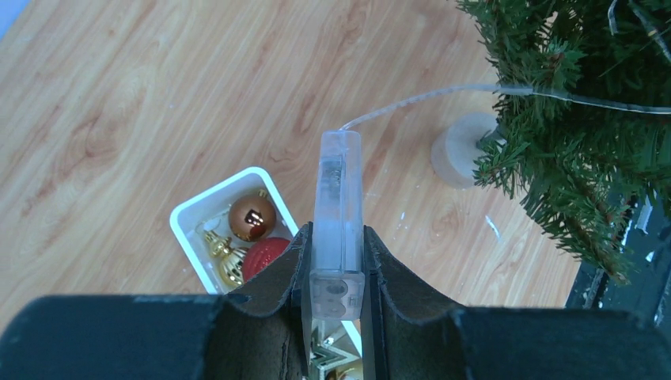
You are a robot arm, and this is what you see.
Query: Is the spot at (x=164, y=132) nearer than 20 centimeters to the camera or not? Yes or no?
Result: No
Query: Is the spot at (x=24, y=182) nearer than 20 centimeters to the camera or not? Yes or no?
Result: No
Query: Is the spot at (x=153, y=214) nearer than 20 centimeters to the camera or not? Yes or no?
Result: No
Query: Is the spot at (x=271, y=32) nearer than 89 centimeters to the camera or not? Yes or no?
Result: Yes
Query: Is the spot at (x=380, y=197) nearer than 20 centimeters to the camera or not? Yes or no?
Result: No
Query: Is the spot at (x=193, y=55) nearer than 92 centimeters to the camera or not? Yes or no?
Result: Yes
